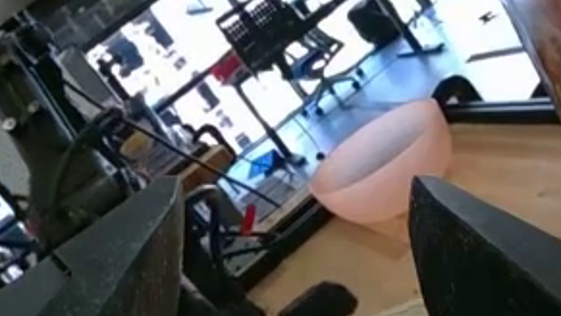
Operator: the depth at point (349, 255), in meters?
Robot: 0.68 meters.
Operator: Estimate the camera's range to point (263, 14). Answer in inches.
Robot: 163 inches.
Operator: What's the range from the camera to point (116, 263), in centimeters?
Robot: 7 centimeters.
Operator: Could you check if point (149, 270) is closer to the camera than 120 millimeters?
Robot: Yes.
